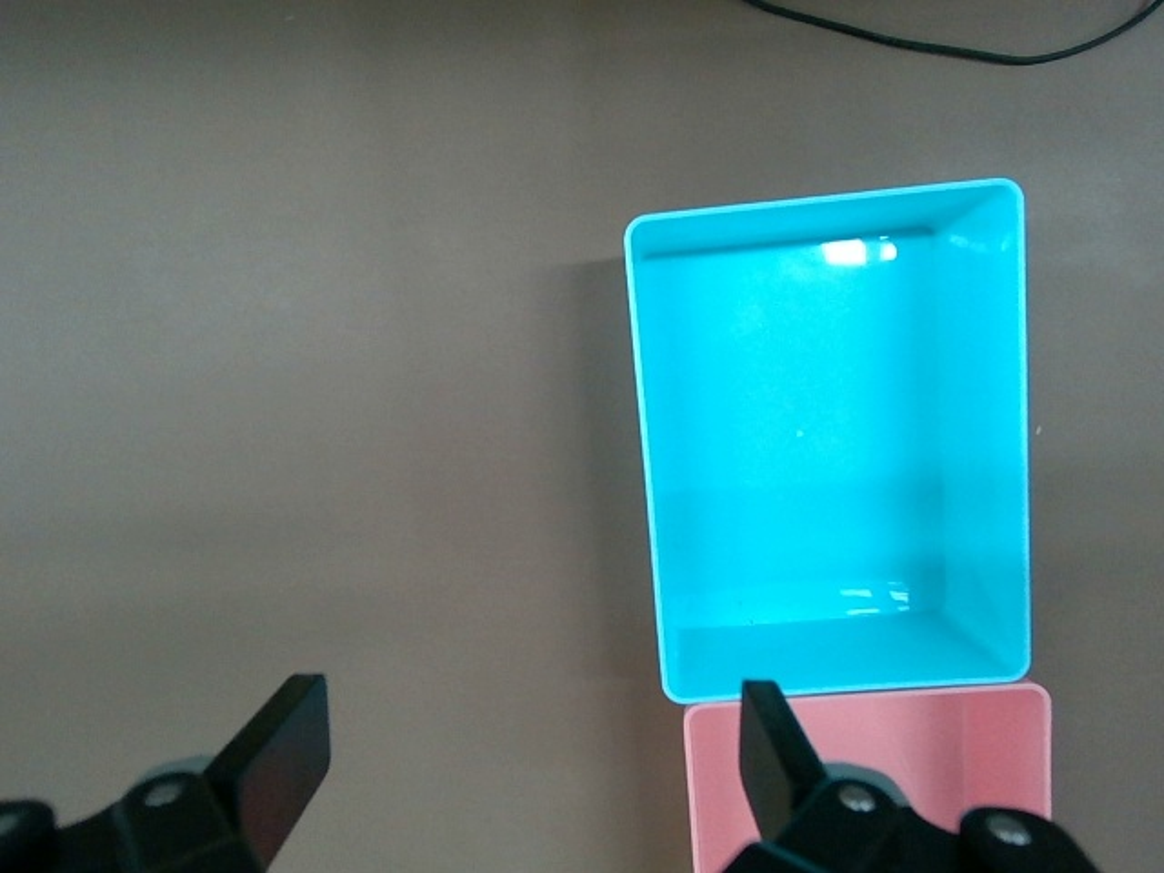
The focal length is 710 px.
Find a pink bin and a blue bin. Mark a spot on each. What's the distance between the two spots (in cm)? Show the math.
Pink bin: pixel (959, 750), depth ≈ 56.7 cm
Blue bin: pixel (830, 344), depth ≈ 53.7 cm
Offset in the image plane ≈ 34.6 cm
Depth offset = 56.7 − 53.7 = 3.0 cm
Distance = √(offset in the image plane² + depth offset²) = √(34.6² + 3.0²) = 34.7 cm
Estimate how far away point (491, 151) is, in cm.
53.3
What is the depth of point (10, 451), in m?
0.580
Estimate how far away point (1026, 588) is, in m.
0.444
